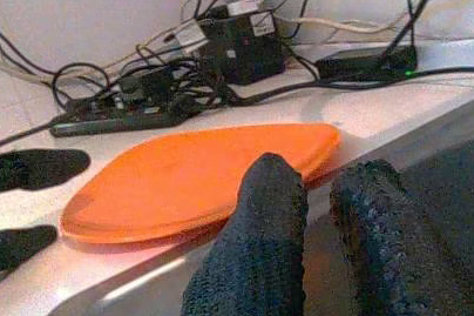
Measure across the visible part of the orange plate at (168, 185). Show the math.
True span ≈ 22.7 cm
Edge pixels: (61, 217), (339, 135)
Span in pixels = √((339 - 61)² + (217 - 135)²) = 290 px
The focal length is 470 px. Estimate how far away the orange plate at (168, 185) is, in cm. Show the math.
Depth = focal length · true span / span in pixels = 470 · 22.7 / 290 = 36.8 cm
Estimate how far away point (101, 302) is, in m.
0.258
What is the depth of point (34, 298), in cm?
28.0
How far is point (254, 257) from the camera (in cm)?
6.7
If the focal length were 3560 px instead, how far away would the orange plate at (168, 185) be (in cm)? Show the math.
Depth = focal length · true span / span in pixels = 3560 · 22.7 / 290 = 278.7 cm
